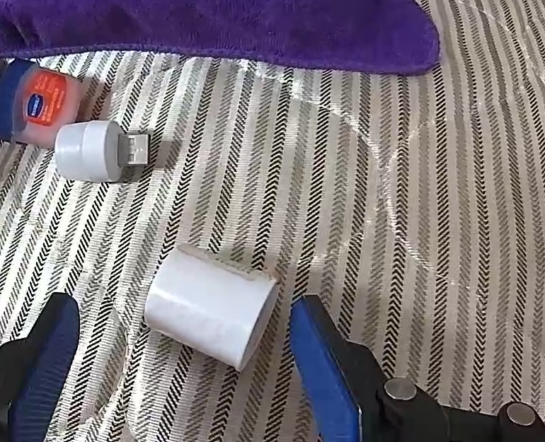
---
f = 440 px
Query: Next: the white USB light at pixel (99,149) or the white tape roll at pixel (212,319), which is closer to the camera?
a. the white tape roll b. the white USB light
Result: a
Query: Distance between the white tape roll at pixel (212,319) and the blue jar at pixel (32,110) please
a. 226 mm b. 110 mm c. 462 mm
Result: b
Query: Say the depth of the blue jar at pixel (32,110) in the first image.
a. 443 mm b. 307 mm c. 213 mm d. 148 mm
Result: d
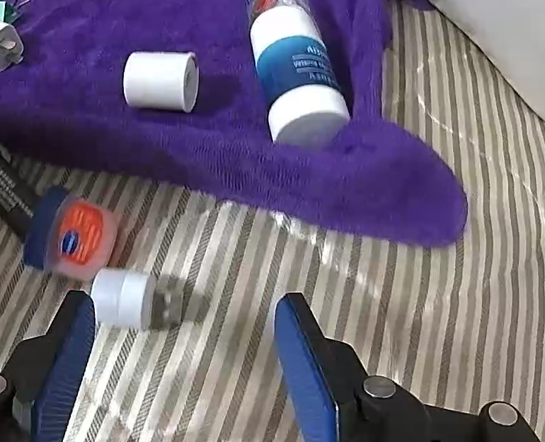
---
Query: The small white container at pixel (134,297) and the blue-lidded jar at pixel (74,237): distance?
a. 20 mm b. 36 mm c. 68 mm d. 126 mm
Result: b
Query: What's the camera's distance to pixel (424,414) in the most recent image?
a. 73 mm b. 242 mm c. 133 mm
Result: a
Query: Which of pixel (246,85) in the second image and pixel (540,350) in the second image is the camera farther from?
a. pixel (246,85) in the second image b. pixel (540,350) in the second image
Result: a
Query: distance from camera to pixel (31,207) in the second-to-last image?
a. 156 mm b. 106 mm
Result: a
